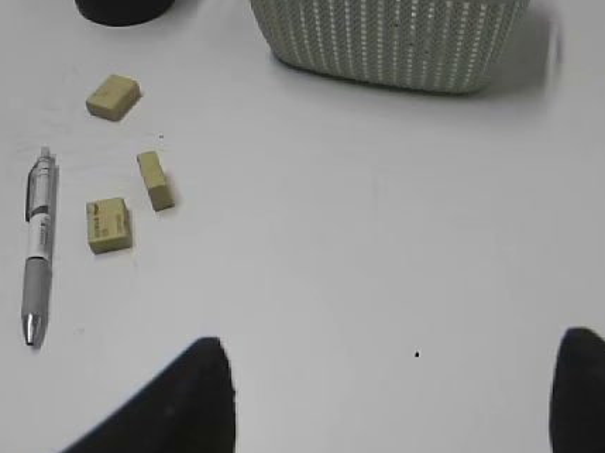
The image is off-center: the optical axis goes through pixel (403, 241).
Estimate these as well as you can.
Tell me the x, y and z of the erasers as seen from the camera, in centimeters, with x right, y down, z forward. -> (-17.2, -0.9, 40.6)
